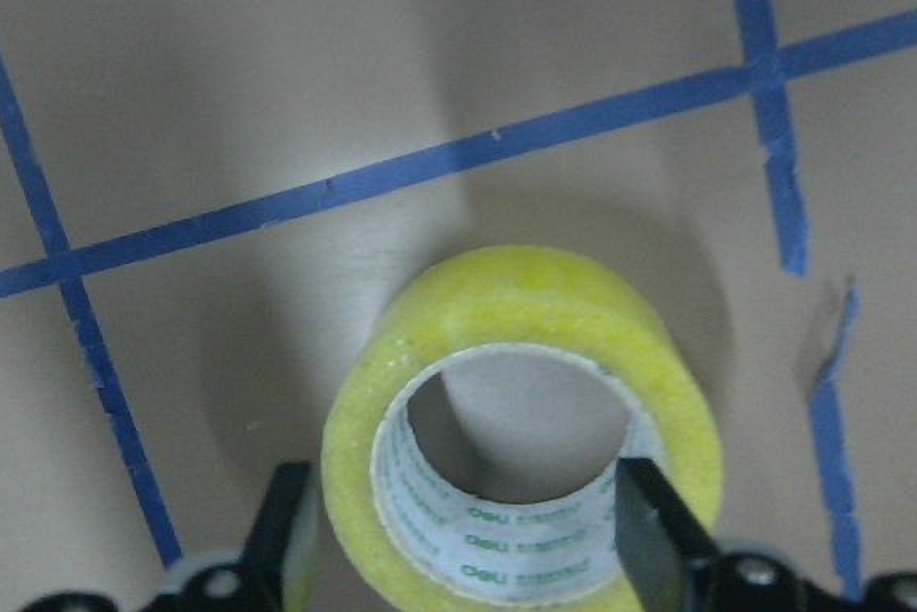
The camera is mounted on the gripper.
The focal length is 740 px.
Give me the fingertip distance to the roll.
8 cm
